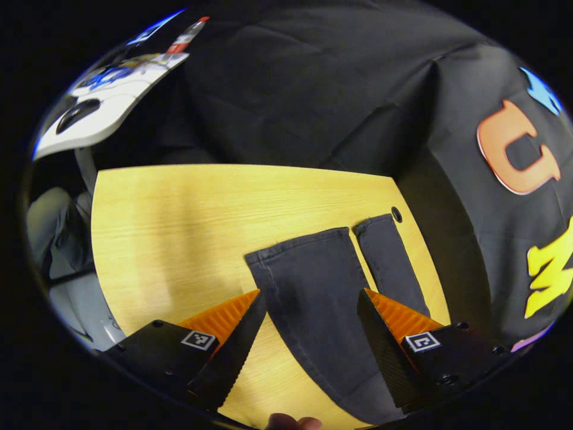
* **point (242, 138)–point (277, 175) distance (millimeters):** 488
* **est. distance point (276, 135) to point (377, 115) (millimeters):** 371
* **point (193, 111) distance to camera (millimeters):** 547
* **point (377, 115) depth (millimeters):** 523
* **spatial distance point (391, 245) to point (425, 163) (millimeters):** 348
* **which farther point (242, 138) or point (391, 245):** point (242, 138)
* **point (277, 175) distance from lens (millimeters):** 276
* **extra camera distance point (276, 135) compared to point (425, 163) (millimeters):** 197
